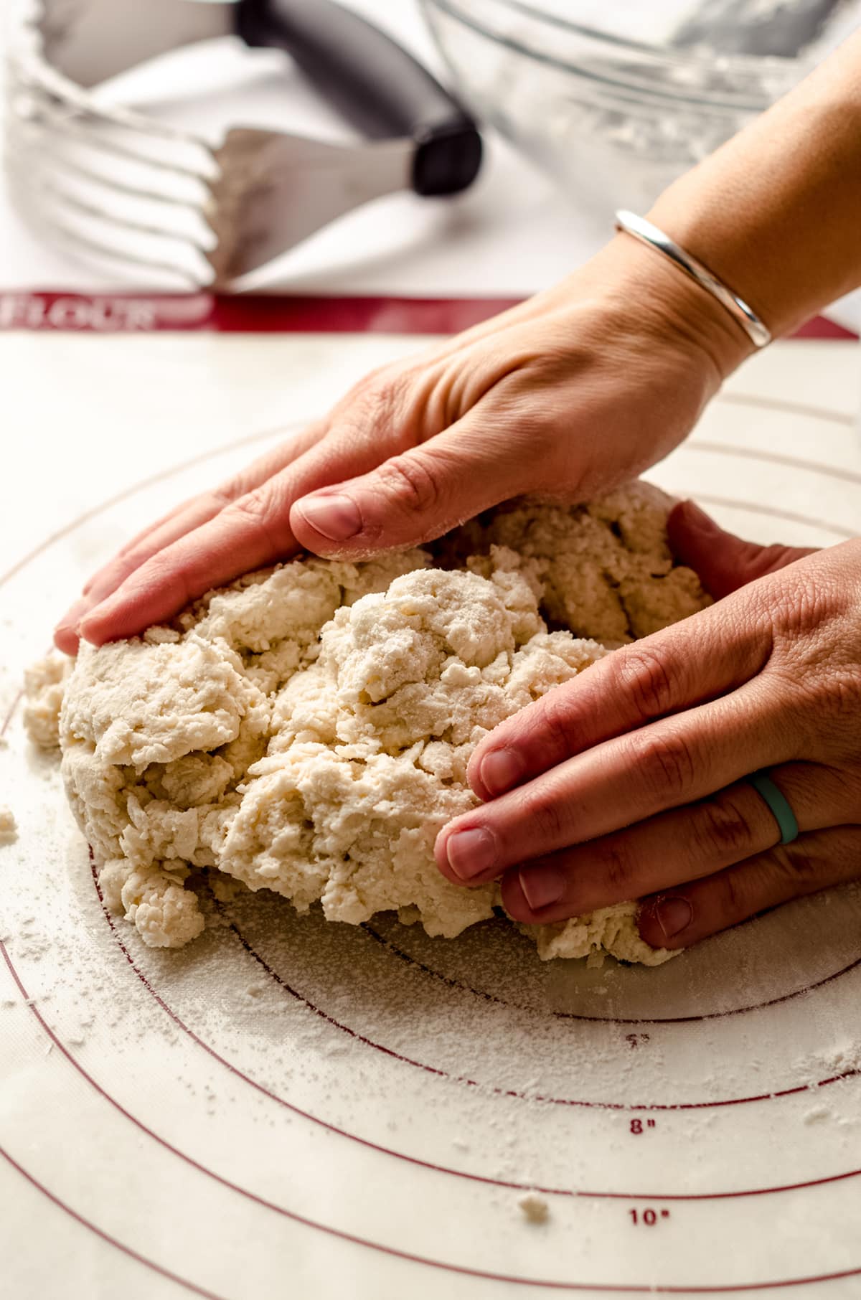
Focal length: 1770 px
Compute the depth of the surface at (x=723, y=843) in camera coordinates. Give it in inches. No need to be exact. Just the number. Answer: 18
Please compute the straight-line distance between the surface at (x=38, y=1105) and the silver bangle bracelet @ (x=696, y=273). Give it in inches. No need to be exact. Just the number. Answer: 12
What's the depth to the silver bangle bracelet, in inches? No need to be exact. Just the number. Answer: 20
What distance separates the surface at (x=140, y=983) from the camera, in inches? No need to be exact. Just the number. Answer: 18
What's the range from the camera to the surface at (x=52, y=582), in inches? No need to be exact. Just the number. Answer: 22
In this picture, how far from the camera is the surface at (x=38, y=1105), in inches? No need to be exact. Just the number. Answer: 17
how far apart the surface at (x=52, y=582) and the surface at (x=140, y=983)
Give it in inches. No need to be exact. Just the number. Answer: 6
